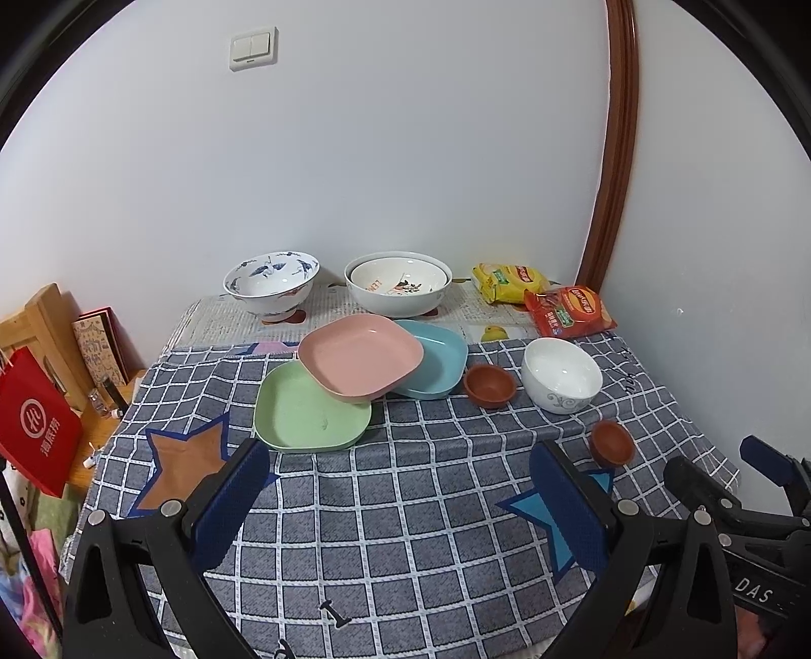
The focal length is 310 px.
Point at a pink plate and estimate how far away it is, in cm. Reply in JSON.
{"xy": [361, 352], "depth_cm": 42.5}
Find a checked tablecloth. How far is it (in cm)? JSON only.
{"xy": [405, 533], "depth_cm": 26.9}
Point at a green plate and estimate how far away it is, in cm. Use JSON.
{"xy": [309, 411], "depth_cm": 38.4}
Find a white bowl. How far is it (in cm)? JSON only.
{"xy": [561, 373], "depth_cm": 42.4}
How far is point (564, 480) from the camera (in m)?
0.08
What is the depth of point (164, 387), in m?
0.38
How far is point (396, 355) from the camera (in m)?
0.41
